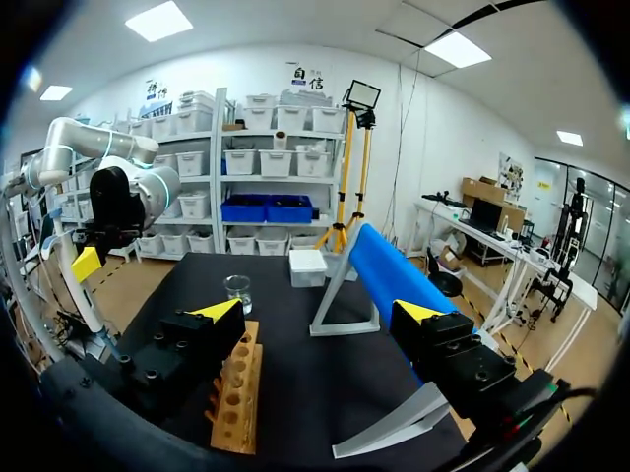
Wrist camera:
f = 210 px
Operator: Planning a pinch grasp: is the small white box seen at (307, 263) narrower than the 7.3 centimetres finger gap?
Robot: no
